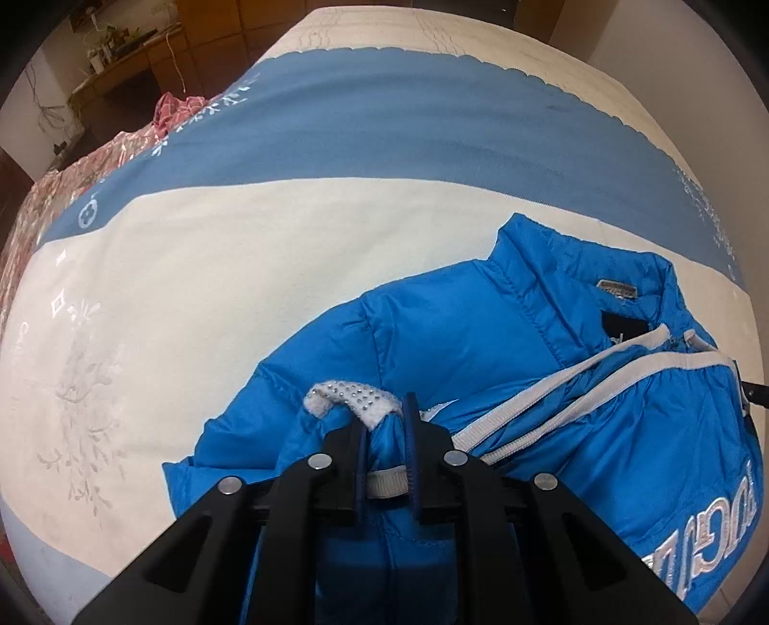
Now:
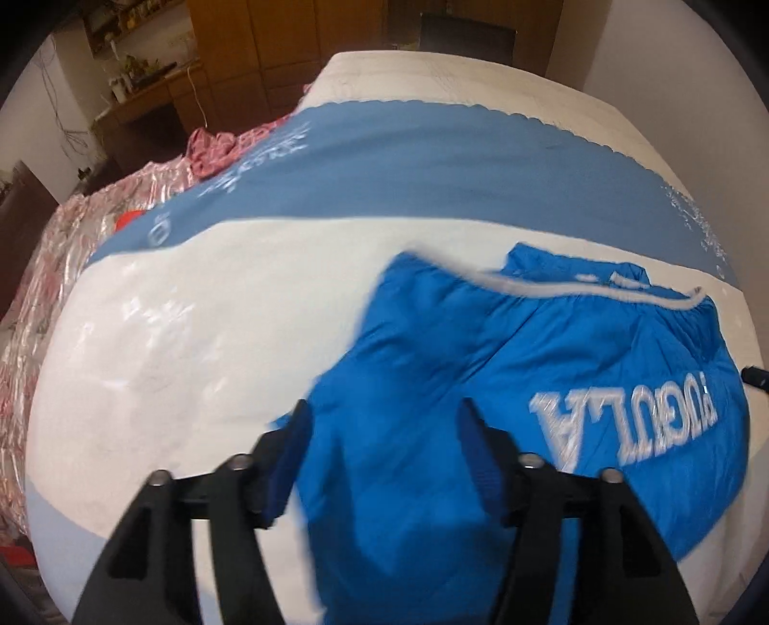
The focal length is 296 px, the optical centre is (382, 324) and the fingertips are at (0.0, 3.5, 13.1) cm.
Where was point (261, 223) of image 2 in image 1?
[179, 194]
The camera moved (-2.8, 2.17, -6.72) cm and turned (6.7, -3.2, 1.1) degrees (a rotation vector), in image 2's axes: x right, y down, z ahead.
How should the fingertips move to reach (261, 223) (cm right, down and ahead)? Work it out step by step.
Same point in image 1: (179, 194)
Lens distortion: too large to triangulate
Depth by eye ≈ 26.0 cm
Right of the camera ≈ -11.9 cm
Down from the camera ≈ -9.9 cm
Offset = (right, down, depth) − fingertips = (-11.9, -9.9, 26.0) − (0.0, 3.5, 13.1) = (-11.9, -13.4, 12.9) cm
Between the fingers? no
